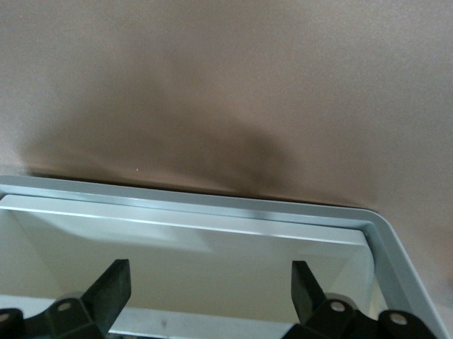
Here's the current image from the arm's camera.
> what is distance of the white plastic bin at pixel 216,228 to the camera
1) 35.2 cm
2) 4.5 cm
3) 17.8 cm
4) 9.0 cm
3
